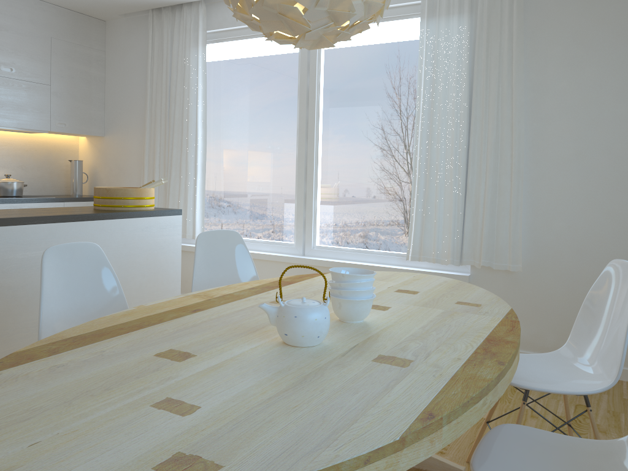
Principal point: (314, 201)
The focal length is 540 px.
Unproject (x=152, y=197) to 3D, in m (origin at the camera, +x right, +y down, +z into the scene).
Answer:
(-1.05, -0.02, 3.54)

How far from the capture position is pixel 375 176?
4.16 meters

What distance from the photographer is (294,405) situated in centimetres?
107

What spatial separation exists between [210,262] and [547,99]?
2355 mm

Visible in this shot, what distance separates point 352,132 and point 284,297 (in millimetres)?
2427

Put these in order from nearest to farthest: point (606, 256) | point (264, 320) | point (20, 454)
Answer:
point (20, 454), point (264, 320), point (606, 256)

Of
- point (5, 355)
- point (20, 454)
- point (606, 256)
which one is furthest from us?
point (606, 256)

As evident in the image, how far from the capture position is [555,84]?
3450 millimetres

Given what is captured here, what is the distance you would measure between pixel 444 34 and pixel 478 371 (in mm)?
2912

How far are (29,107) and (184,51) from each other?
1.45 m

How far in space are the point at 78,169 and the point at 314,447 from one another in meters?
5.13

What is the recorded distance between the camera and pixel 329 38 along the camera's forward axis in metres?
1.70

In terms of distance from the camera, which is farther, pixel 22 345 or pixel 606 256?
pixel 606 256

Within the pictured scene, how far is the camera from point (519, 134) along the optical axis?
3.50 meters

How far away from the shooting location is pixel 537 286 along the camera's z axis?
353 cm

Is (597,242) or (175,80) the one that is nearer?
(597,242)

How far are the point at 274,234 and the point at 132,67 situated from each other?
223 centimetres

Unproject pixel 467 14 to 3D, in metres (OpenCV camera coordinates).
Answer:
(1.03, -1.25, 3.63)

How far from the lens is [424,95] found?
379cm

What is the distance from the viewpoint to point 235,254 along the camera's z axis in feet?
9.28

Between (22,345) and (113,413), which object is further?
(22,345)

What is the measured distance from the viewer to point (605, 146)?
3.32 metres

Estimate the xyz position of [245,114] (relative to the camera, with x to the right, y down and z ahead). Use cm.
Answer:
(-60, -75, 474)
